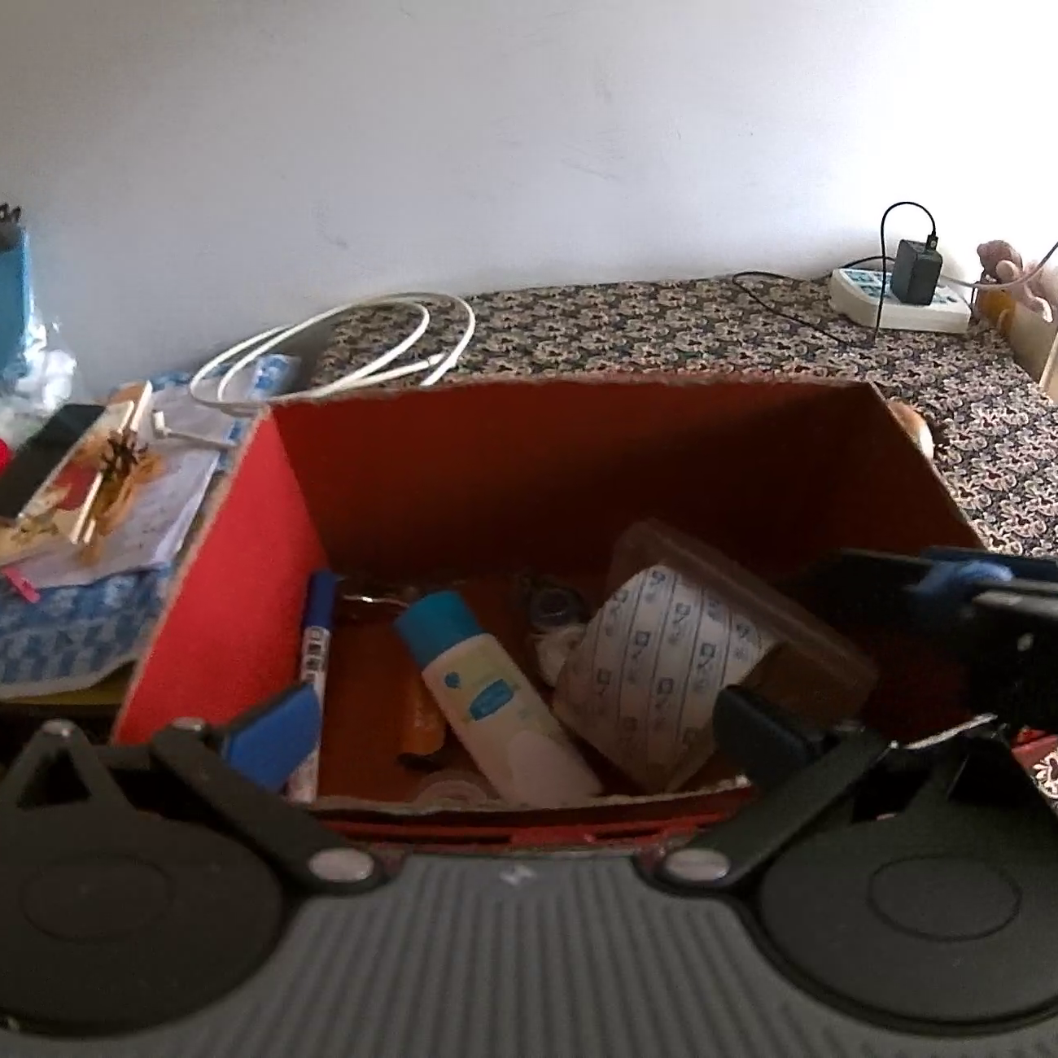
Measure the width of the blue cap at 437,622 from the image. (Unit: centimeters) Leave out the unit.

3.4

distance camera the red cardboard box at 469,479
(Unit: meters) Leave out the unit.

0.291

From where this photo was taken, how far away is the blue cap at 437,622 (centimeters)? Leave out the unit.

28.1

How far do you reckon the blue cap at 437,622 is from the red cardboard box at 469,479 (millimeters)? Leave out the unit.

70

